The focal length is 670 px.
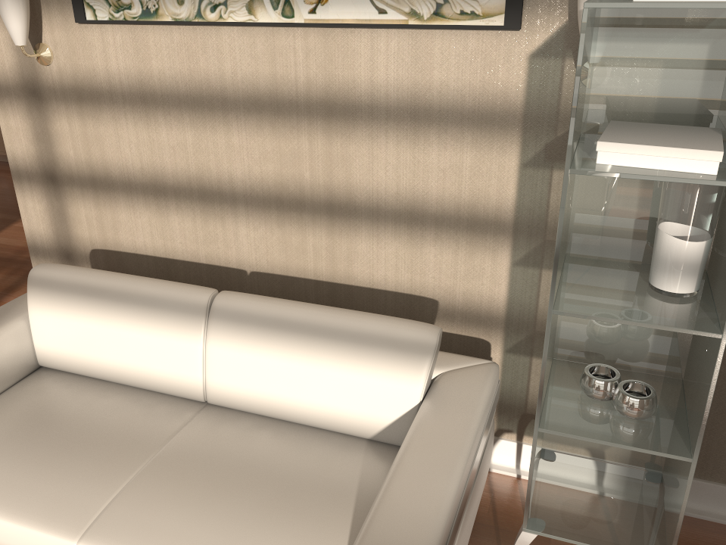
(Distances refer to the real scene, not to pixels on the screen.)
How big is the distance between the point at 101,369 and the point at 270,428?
2.16ft

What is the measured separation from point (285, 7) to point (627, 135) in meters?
1.15

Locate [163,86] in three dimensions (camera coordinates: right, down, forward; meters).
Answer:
(-0.70, -0.65, 2.34)

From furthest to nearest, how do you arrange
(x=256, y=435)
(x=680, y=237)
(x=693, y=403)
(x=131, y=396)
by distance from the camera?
1. (x=131, y=396)
2. (x=256, y=435)
3. (x=693, y=403)
4. (x=680, y=237)

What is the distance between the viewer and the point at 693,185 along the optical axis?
1425 millimetres

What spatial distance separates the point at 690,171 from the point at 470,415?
0.82 meters

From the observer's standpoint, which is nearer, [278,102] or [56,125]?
[278,102]

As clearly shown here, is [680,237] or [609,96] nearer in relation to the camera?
[680,237]

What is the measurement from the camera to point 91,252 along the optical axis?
9.07ft

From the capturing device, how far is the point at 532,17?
1.85 metres

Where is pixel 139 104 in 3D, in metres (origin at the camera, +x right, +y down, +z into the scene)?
(-0.80, -0.60, 2.41)

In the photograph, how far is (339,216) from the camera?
2.30 metres

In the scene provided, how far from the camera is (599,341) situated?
6.09ft

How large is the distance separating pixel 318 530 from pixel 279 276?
3.46 ft

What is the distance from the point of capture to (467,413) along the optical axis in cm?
179

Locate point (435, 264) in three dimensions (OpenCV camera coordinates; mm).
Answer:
(243, -27, 2247)

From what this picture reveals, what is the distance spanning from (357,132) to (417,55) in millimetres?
308

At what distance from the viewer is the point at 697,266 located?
1.50 m

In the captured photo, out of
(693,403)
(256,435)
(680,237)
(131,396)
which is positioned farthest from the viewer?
(131,396)

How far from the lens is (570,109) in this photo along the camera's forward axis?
75.3 inches

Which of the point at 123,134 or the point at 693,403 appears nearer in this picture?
the point at 693,403

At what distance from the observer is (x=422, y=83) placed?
2029mm

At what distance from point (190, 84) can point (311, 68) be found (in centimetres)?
46
